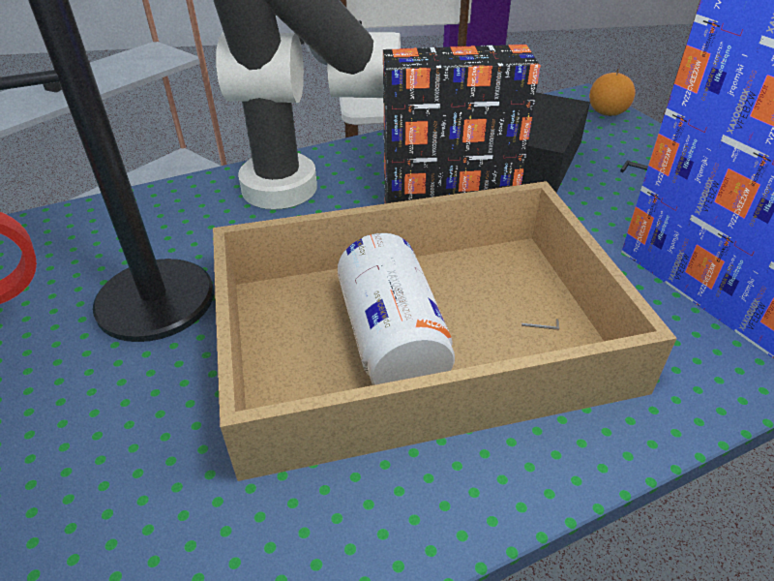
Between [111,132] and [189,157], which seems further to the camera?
[189,157]

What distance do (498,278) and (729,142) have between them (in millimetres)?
259

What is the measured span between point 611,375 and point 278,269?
367mm

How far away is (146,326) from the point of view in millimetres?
612

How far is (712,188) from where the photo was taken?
1.921 ft

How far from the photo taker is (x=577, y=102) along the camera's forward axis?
88.1 cm

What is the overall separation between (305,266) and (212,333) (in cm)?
12.8

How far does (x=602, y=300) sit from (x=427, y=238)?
0.208 m

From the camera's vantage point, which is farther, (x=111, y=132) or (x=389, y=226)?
(x=389, y=226)

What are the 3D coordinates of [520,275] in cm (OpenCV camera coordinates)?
(15.2, -1.7, 68.5)

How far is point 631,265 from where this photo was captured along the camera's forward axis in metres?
0.701

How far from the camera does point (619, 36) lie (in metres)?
3.412

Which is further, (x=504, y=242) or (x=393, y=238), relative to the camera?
(x=504, y=242)

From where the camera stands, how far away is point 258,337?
2.018 feet

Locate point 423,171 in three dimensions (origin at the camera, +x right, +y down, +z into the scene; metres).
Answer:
(0.042, -0.137, 0.694)

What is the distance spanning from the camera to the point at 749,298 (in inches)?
23.30

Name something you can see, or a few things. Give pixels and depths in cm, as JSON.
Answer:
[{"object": "jar", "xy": [393, 311], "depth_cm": 52.3}]

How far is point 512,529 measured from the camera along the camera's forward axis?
46.4cm
